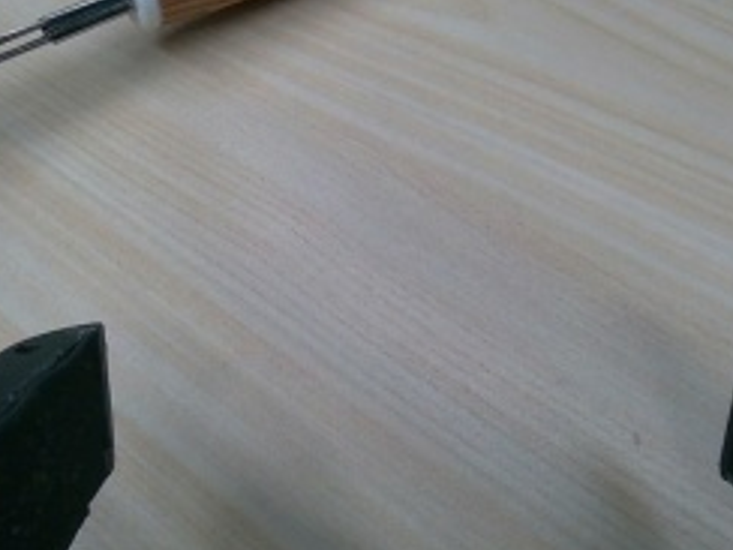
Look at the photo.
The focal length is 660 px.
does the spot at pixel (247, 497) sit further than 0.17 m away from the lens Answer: No.
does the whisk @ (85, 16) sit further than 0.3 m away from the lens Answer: No.
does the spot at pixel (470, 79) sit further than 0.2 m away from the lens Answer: No.
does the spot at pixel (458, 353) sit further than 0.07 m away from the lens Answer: Yes.
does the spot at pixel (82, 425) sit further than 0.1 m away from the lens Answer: No.
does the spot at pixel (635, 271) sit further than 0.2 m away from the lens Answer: No.
